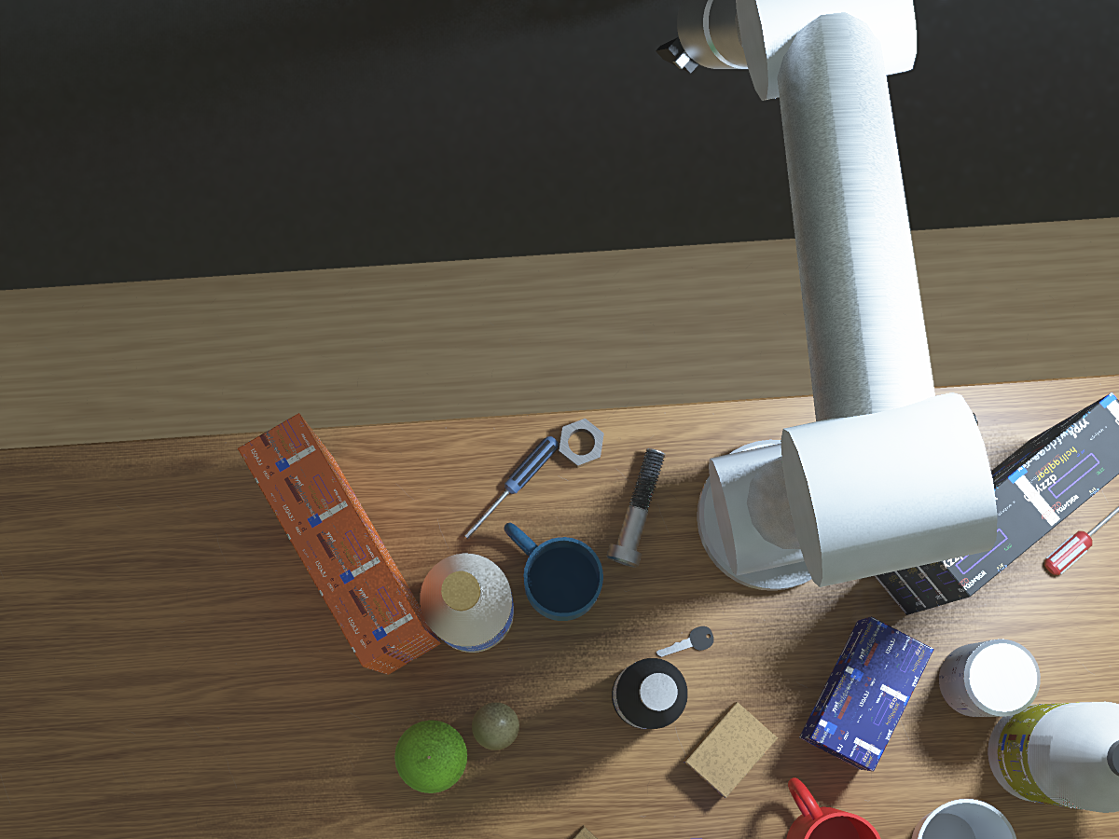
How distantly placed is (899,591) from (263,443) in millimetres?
598

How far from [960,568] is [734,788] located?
346 millimetres

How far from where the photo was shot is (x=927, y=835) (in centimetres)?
189.1

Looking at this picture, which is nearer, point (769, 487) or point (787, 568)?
point (769, 487)

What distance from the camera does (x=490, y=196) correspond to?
2.568 metres

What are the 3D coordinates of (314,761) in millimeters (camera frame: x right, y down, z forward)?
(-222, 310, 1898)

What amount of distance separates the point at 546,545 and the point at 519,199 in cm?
83.0

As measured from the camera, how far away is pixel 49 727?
1900mm

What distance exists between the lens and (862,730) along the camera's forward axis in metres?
1.827

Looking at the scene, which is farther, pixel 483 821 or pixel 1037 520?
pixel 483 821

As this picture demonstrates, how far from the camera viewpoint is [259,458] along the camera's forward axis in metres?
1.648

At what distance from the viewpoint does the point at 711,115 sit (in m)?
2.285

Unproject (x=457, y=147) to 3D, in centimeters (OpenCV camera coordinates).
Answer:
(-11.4, -30.4, 234.3)

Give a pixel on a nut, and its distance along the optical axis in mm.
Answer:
(588, 430), 1924 mm

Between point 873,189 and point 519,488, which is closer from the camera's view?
point 873,189

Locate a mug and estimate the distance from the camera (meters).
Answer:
[559, 575], 1.921 meters

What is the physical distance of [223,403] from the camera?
113.27 inches

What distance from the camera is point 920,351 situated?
1371 millimetres

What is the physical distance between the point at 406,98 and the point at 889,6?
73.6 centimetres
